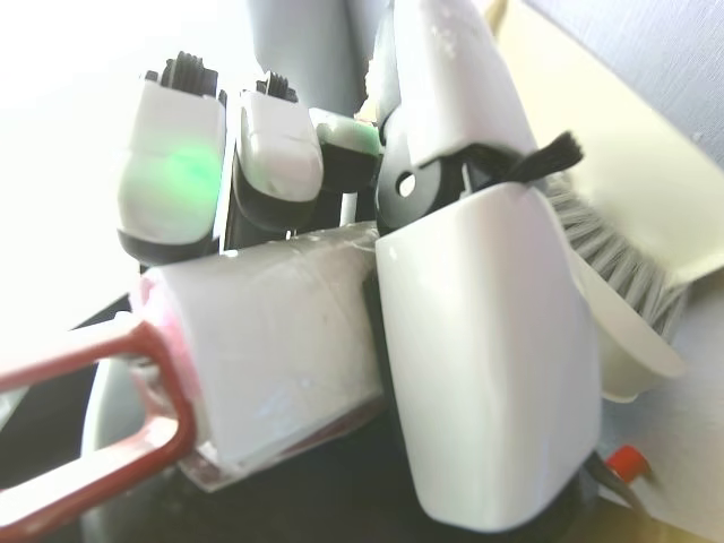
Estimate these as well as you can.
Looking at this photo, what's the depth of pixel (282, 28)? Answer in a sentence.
Pixel (282, 28) lies at roughly 36.0 centimeters from the camera.
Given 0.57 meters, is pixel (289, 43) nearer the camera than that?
Yes.
